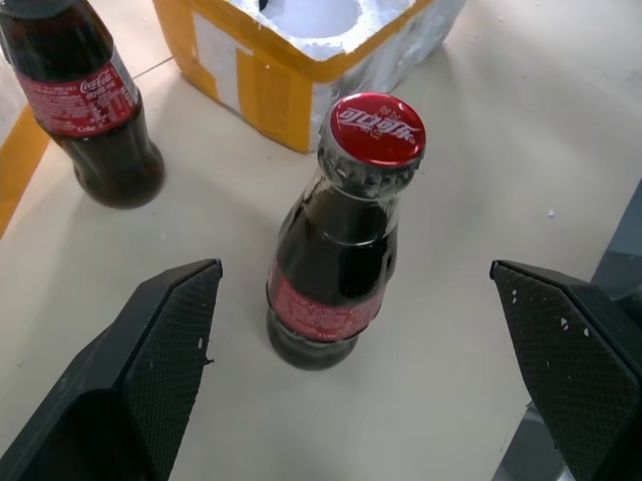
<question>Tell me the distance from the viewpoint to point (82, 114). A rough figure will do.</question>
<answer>I'd say 19 centimetres.</answer>
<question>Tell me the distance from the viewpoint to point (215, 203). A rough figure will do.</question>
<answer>I'd say 28 centimetres.</answer>
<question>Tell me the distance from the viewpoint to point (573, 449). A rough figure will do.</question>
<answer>I'd say 7 centimetres.</answer>
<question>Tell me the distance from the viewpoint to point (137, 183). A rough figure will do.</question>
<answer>I'd say 25 centimetres.</answer>
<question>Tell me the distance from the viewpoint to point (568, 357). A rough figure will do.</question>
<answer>I'd say 7 centimetres.</answer>
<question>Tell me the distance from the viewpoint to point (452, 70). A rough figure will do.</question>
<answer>I'd say 37 centimetres.</answer>
